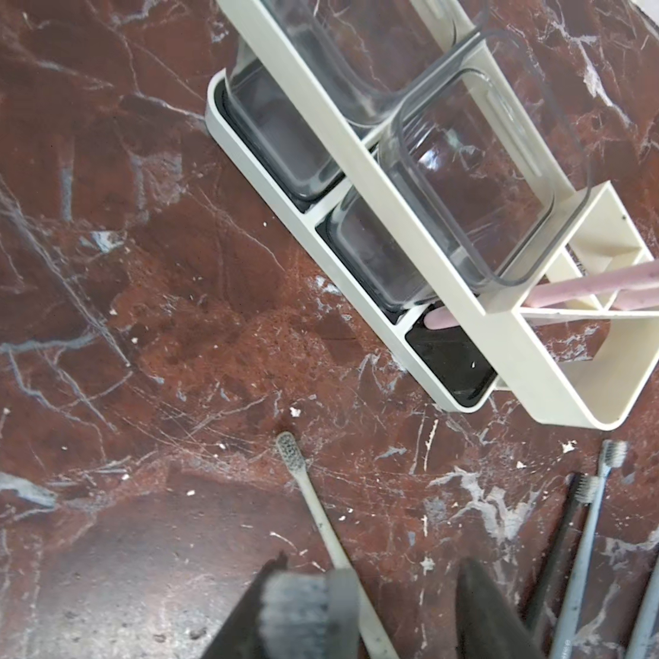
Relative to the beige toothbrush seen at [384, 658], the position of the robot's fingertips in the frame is higher.
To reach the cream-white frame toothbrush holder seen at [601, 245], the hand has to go right.
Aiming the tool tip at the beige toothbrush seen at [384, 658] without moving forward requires 0.7 cm right and 16.6 cm down.
